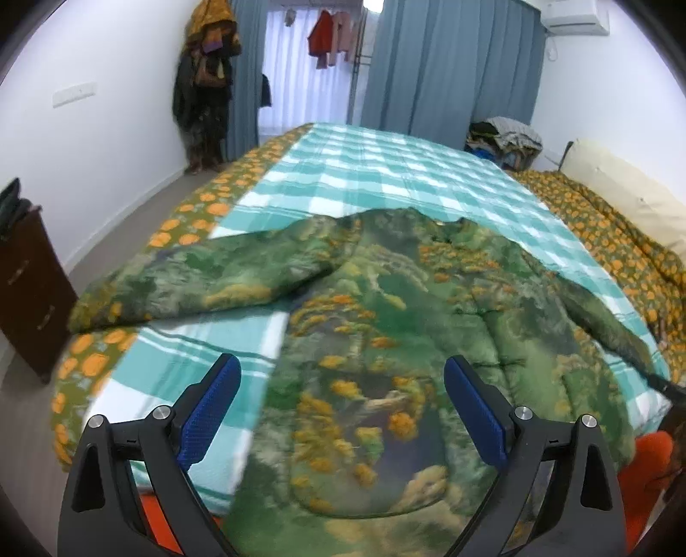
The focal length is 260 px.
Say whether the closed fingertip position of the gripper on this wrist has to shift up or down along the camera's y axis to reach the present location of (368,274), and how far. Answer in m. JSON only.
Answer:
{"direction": "up", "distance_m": 0.046}

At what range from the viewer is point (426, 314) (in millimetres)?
343

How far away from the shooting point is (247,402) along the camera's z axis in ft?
0.793

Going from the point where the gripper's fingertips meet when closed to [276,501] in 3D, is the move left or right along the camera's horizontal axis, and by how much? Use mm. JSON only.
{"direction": "left", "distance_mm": 47}

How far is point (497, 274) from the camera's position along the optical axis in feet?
1.428

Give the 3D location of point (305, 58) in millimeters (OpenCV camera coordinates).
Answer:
(-502, -3138, 2691)

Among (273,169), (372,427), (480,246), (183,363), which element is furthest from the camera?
(273,169)

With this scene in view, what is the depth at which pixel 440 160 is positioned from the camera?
1.194m

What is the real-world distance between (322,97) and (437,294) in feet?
12.396

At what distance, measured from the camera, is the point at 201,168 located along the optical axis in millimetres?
2063

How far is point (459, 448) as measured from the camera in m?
0.197

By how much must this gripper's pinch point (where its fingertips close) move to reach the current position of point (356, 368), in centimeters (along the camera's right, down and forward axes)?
(1.6, 5.4, 13.4)

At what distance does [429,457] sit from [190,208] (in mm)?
595

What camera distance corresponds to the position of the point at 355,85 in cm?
206.9

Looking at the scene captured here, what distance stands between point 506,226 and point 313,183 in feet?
1.966

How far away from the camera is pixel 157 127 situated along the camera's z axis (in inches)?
57.44

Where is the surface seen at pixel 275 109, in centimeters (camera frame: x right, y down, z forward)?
(-93.1, -246.3, 311.2)

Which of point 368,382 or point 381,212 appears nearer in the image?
point 368,382

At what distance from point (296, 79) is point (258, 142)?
1553 mm

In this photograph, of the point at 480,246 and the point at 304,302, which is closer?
the point at 304,302

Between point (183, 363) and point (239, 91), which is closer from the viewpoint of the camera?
point (183, 363)

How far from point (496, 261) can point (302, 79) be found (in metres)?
3.840

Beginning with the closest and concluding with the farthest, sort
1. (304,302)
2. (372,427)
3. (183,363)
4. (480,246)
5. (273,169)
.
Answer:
(372,427) < (183,363) < (304,302) < (480,246) < (273,169)

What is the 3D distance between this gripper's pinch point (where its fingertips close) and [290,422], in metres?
0.121

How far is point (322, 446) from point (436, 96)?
8.476ft

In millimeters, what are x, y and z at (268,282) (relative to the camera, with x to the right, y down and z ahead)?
(-95, -1, 337)

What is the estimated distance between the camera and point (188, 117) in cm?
161.3
